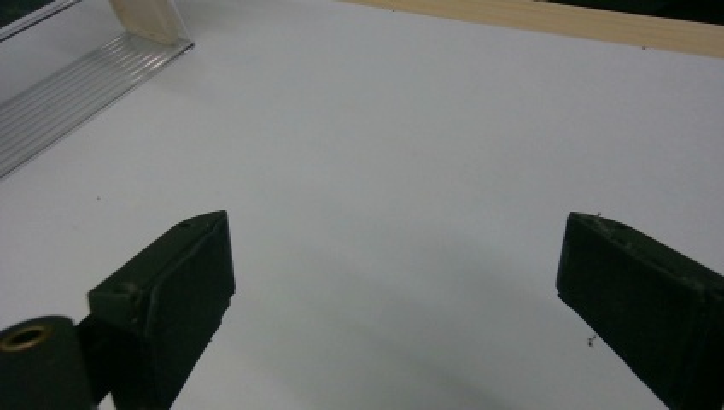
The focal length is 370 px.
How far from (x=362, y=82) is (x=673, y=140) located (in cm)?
20.0

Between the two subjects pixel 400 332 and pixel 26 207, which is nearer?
pixel 400 332

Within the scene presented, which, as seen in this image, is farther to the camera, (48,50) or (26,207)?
(48,50)

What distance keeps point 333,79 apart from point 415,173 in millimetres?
116

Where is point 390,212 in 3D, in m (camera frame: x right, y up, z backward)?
(0.016, -0.005, -0.209)

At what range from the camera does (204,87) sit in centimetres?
30.3

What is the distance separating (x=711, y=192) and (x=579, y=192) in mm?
63

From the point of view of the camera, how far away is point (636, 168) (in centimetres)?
20.6

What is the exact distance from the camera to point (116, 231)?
8.81 inches

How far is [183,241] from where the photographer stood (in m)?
0.07

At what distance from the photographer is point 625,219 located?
0.618 feet

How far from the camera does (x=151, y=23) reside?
346 millimetres

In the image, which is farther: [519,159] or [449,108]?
[449,108]

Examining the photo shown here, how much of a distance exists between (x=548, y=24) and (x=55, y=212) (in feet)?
1.37

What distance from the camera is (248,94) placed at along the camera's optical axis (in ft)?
0.95

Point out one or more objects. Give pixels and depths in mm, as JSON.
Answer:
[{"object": "tray", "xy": [75, 87], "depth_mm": 324}]

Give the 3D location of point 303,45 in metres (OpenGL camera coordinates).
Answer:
(-0.051, 0.139, -0.324)

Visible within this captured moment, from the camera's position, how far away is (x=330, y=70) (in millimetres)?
296
